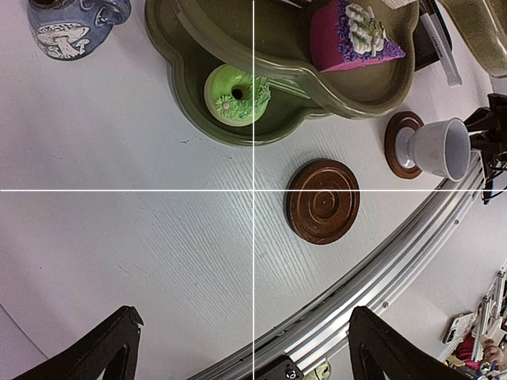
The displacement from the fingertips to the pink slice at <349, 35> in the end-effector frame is 6.4 cm to the right, 11.2 cm up and 10.7 cm forward.
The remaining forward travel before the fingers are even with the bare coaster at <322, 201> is 23.2 cm.
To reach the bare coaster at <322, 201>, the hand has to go right.
